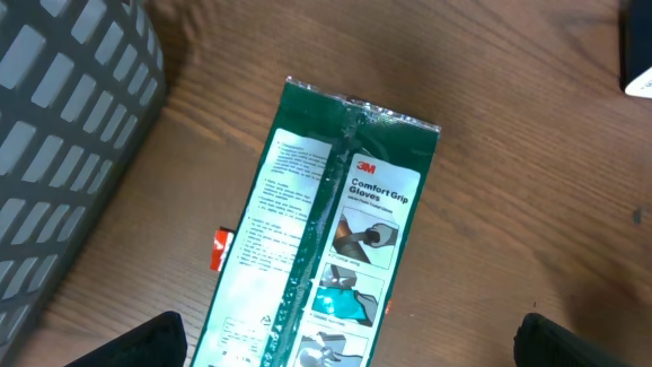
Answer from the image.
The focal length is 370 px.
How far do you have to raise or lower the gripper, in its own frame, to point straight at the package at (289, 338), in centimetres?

down: 14.7 centimetres

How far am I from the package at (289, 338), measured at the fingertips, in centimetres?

around 20.8 centimetres

